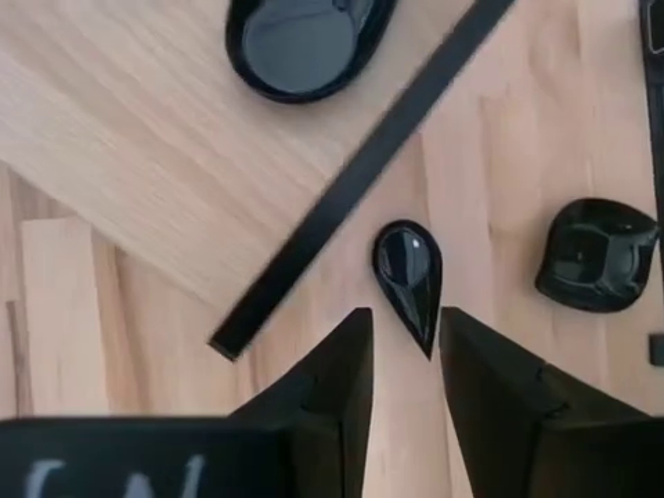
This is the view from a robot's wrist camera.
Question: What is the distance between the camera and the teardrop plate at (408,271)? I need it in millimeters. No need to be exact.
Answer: 315 millimeters

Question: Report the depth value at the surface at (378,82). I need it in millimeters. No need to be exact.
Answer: 178 millimeters

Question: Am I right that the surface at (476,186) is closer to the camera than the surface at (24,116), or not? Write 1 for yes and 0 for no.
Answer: 0

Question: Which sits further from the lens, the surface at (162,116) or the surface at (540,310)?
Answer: The surface at (540,310)

